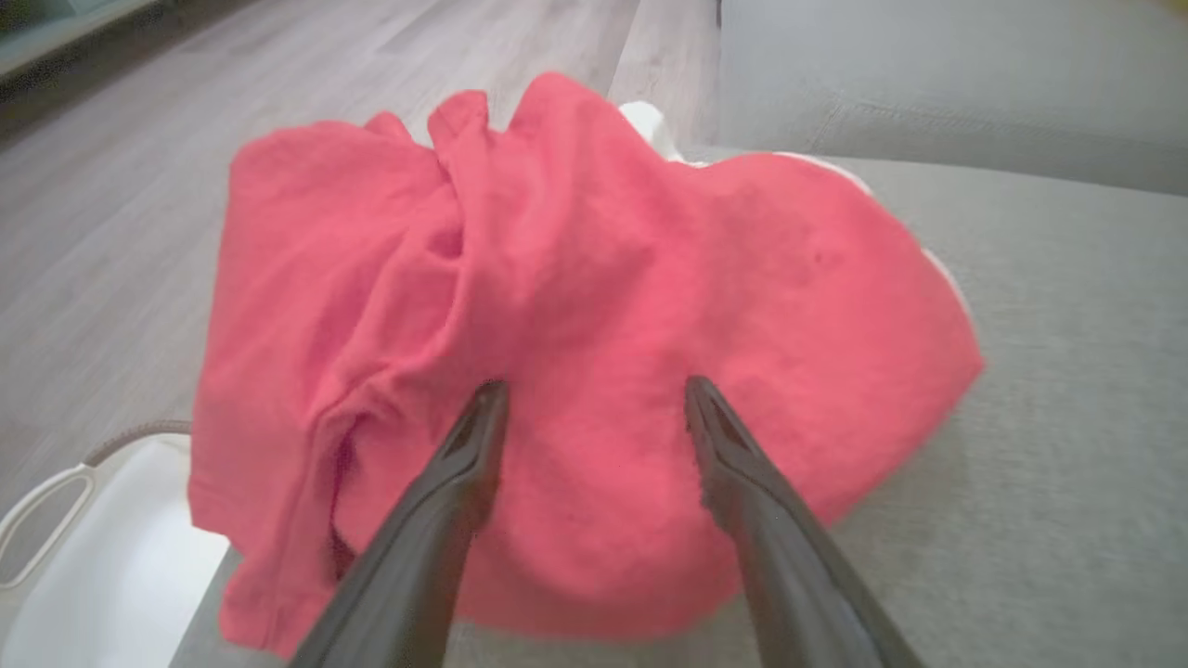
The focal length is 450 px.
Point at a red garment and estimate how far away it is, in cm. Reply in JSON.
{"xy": [594, 307], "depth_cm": 10.3}
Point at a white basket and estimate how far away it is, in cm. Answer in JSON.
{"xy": [93, 556], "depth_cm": 39.3}
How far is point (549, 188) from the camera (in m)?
0.105
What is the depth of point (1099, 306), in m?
0.182
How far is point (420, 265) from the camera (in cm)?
9.5
